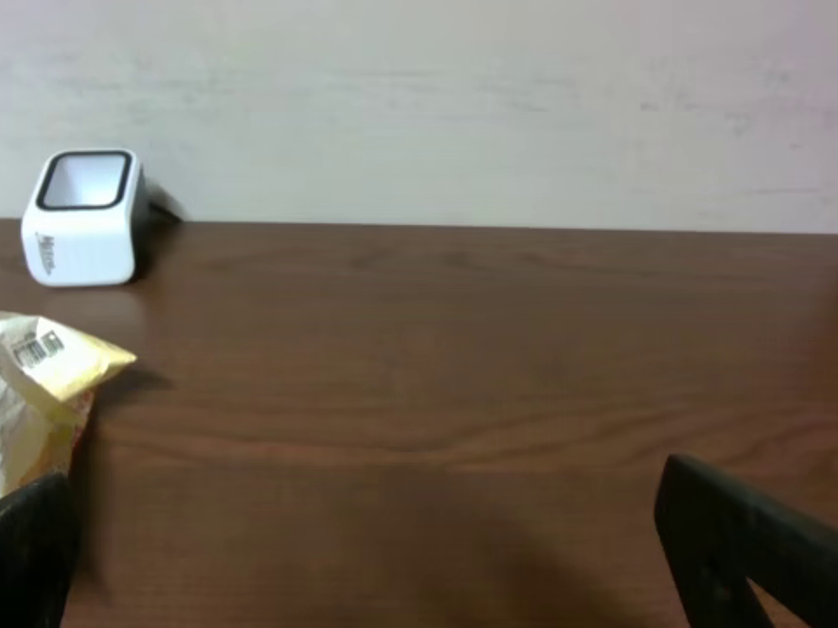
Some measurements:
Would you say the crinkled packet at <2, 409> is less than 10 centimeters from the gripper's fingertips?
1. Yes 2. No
2
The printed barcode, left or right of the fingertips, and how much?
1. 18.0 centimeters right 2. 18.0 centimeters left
2
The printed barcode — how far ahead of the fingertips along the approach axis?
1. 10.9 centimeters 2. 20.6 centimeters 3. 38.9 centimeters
2
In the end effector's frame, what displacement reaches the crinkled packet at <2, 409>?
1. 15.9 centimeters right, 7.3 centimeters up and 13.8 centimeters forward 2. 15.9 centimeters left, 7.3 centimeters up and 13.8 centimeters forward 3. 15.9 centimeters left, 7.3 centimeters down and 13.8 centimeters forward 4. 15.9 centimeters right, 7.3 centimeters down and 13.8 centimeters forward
3
